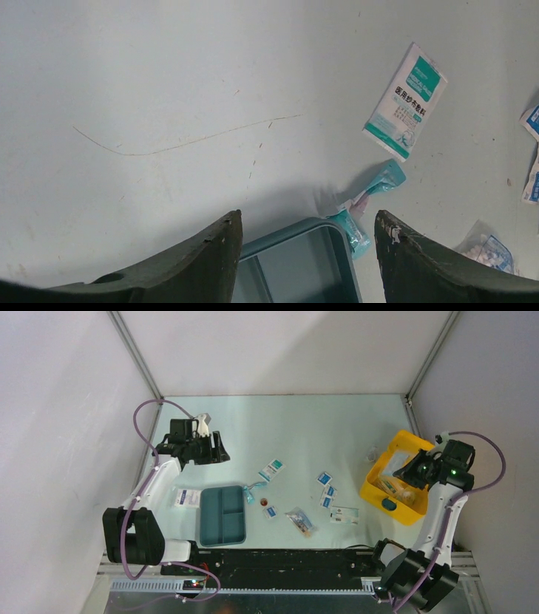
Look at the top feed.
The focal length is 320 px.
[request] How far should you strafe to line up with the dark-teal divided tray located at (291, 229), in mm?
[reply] left 15 millimetres
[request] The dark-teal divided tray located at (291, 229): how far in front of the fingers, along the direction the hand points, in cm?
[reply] 6.2 centimetres
